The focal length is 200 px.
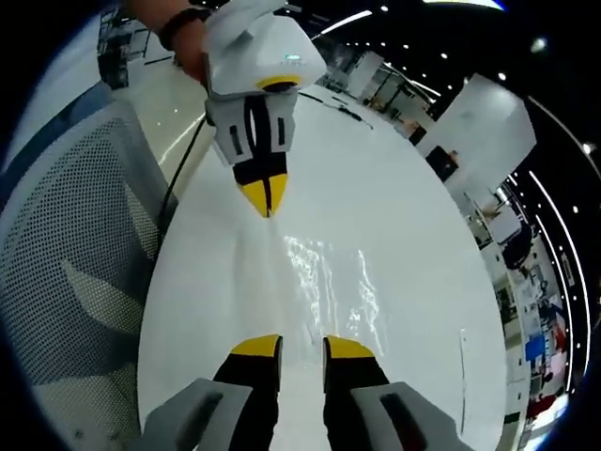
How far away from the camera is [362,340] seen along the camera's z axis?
0.23 m

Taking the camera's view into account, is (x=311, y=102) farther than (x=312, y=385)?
Yes

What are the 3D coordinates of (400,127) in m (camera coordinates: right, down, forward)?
(2.490, -2.819, 3.940)

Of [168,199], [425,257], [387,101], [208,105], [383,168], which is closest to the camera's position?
[208,105]

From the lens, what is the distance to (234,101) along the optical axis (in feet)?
0.41

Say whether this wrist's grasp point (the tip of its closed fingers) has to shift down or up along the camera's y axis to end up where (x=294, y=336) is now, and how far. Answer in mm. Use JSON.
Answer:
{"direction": "down", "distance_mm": 54}

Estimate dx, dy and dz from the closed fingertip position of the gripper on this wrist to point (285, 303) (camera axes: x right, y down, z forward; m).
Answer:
(-0.030, 0.020, 0.095)

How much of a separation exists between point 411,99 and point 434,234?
525.7 cm

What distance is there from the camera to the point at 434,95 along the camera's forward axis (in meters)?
3.01

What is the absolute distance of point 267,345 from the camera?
0.298ft

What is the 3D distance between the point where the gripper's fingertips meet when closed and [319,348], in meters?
0.11

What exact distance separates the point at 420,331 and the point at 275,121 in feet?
1.25

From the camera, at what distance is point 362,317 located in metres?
0.25

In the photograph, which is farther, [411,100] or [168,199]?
[411,100]

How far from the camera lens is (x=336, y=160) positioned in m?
0.48

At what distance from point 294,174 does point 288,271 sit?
20.3cm

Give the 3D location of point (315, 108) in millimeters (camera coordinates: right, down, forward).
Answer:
(63, -556, 707)

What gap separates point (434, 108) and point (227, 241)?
3.34 metres

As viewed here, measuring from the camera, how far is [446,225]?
618mm

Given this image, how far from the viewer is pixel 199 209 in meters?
0.24

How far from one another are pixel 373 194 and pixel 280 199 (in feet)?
1.07

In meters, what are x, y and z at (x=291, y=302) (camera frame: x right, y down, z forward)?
(-0.011, 0.074, 0.227)

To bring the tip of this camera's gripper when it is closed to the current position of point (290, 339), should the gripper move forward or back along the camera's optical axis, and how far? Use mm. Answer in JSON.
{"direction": "forward", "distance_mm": 73}

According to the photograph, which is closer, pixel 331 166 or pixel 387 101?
pixel 331 166

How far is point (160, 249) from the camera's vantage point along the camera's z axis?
206 mm

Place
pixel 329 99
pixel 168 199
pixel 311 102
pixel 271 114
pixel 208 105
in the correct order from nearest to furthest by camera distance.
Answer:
pixel 208 105 < pixel 271 114 < pixel 168 199 < pixel 311 102 < pixel 329 99

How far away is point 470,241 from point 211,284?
1.08 m
